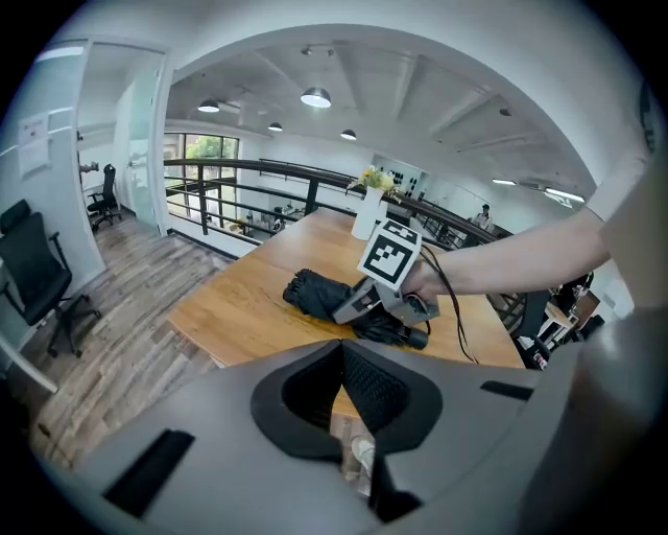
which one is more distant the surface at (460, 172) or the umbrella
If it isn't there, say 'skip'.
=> The surface at (460, 172).
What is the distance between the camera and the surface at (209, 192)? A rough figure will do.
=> Roughly 4.8 m.
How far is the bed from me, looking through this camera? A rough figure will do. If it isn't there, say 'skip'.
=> skip
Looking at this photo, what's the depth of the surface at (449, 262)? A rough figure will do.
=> Roughly 0.2 m.
